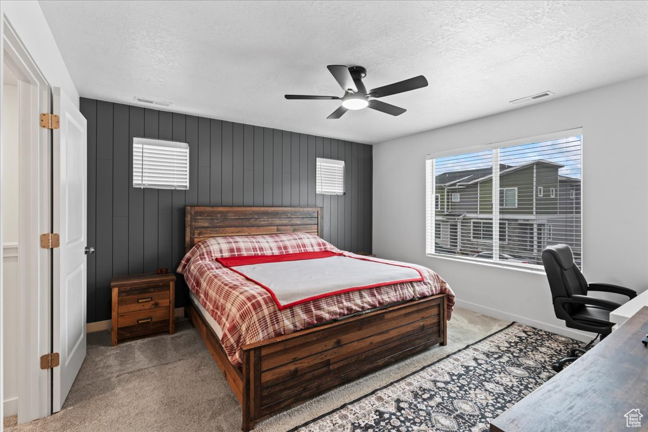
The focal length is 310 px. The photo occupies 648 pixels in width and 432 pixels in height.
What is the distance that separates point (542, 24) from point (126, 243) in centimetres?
423

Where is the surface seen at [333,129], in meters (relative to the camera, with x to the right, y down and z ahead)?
(0.14, -1.26, 4.61)

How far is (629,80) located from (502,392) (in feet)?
9.59

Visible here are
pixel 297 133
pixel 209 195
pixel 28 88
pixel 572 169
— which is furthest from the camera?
pixel 297 133

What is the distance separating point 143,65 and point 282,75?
1.13 metres

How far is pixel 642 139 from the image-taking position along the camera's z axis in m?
2.76

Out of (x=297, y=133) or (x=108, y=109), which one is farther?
(x=297, y=133)

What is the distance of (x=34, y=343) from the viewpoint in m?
1.90

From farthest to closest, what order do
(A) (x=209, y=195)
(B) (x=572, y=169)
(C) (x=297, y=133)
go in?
(C) (x=297, y=133)
(A) (x=209, y=195)
(B) (x=572, y=169)

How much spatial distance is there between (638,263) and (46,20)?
4.88m

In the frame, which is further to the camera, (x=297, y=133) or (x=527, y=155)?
(x=297, y=133)

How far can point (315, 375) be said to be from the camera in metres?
2.18

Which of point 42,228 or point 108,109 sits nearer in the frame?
point 42,228

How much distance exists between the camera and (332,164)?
5.18 m

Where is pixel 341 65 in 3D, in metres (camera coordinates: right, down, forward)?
(0.12, -1.06, 2.21)

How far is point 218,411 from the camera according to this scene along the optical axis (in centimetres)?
207

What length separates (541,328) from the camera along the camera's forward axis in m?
3.42

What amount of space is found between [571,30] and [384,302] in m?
2.28

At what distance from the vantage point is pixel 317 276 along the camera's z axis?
2.72m

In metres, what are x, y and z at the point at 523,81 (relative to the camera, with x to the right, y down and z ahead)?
(1.80, -1.21, 2.83)

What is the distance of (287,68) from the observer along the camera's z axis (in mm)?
2635

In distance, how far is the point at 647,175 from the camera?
2729mm

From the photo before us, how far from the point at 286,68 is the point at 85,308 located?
8.78ft
